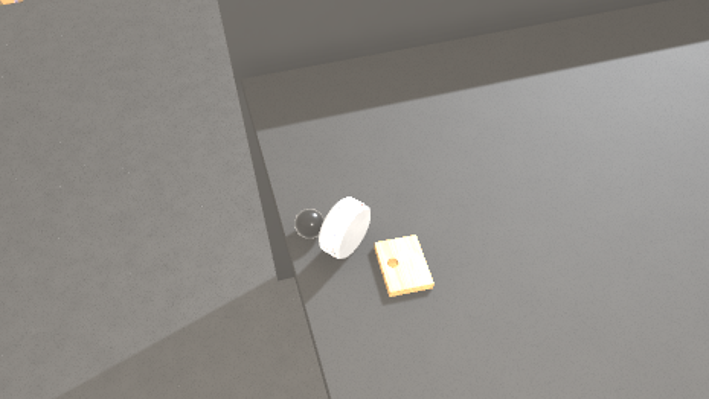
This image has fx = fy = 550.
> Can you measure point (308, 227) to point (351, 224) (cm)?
8
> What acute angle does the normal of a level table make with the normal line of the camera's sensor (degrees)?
40
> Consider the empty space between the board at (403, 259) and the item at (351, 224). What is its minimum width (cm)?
2
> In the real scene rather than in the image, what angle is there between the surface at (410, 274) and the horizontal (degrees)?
0
